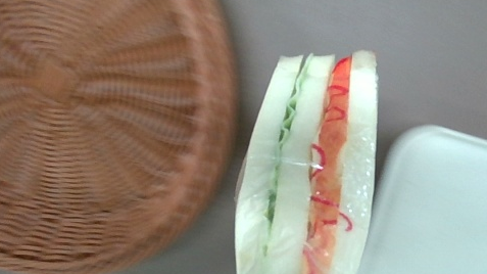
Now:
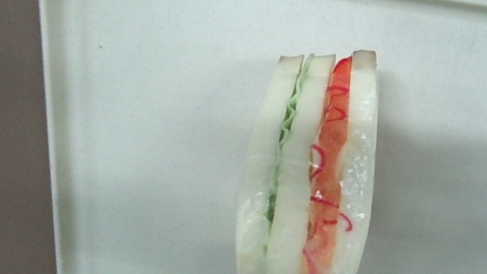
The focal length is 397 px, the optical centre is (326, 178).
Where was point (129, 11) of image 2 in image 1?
[438, 162]
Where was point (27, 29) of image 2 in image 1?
hidden
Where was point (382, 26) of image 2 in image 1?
out of view
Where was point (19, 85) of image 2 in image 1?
hidden
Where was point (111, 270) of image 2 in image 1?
out of view
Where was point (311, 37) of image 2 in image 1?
out of view
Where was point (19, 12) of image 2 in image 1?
hidden
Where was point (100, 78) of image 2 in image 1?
[403, 199]
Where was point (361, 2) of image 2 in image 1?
out of view
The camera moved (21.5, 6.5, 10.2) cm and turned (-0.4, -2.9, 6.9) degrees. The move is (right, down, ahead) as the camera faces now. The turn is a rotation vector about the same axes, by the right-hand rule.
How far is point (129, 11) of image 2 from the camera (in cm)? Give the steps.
Match in image 1: (438, 162)
Lens distortion: small
Corrected for the turn = (438, 162) rotated by (0.4, 2.9, -6.9) degrees = (457, 144)
Disparity in x = 457 - 129 = 328 px
Pixels from centre = 457 - 326 = 131 px
Depth = (focal length * move right - pixels from centre * move ahead) / disparity = (397 * 21.5 - 131 * 10.2) / 328 = (8535.5 - 1336.2) / 328 = 7199.3 / 328 = 21.9 cm
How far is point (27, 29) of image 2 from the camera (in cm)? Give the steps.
Match in image 1: hidden, so can't triangulate
Depth by eye ~ 22.6 cm
